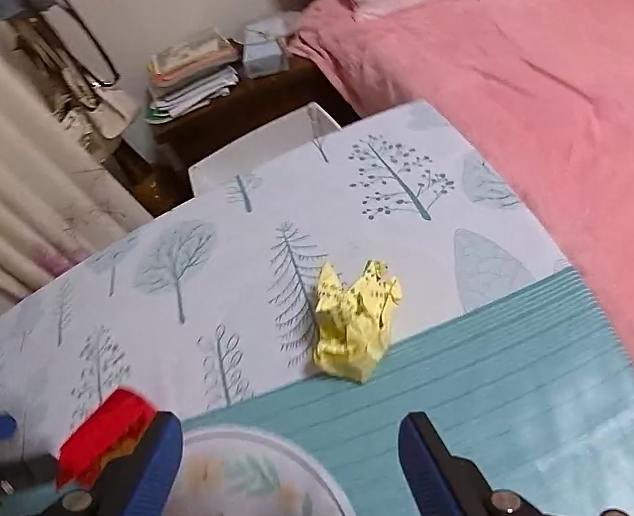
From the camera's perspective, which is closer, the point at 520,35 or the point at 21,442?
the point at 21,442

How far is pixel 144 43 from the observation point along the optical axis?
1.050m

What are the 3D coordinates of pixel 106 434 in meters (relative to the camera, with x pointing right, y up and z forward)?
(-0.141, -0.115, 0.230)

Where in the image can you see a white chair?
(253, 159)

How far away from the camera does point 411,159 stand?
370 millimetres

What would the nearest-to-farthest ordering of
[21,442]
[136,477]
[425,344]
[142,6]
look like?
[136,477]
[425,344]
[21,442]
[142,6]

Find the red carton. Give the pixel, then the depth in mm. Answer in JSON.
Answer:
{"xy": [104, 436], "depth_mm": 229}

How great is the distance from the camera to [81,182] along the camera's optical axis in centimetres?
75.7

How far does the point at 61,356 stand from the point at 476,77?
2.392ft

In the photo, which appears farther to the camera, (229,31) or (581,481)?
(229,31)

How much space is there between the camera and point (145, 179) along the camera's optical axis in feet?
3.854

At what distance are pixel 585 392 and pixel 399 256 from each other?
0.169 m

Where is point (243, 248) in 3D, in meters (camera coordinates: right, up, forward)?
(-0.065, 0.009, 0.367)

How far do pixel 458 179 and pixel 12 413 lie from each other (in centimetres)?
51.7

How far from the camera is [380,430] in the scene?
0.788 feet

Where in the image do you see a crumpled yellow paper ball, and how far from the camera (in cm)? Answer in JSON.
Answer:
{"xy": [357, 322], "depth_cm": 23.8}

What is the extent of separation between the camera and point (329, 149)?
1.355ft

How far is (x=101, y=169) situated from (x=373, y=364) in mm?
813

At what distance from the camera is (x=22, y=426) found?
0.326 meters

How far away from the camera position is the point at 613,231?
40.3cm

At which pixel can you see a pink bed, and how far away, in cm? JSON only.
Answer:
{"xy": [626, 150], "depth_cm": 46.4}
